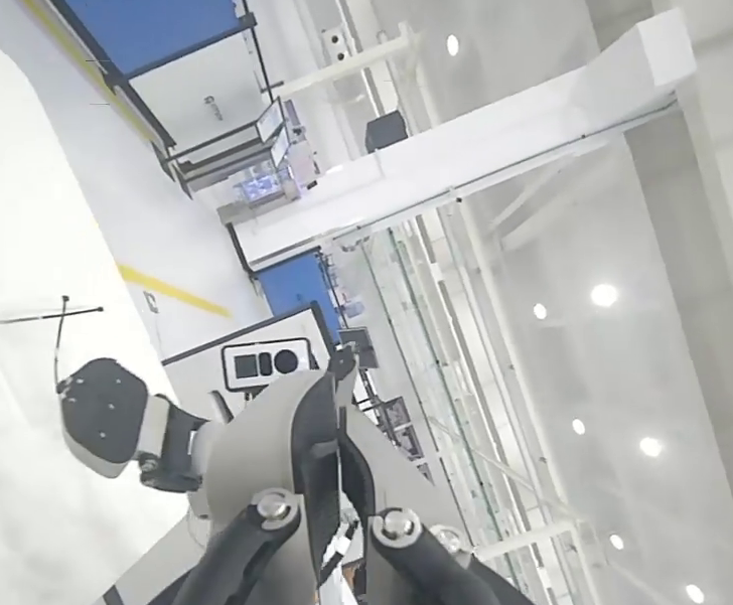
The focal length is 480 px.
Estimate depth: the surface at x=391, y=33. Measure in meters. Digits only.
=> 4.56
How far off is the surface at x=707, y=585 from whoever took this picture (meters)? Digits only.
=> 2.97
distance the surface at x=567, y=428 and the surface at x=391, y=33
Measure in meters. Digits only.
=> 3.71
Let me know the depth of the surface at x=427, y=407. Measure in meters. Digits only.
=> 4.75
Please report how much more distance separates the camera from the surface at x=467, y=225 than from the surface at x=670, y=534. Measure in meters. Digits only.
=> 1.29
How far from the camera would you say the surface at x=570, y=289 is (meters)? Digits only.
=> 3.59
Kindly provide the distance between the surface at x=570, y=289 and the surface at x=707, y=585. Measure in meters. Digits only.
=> 2.23
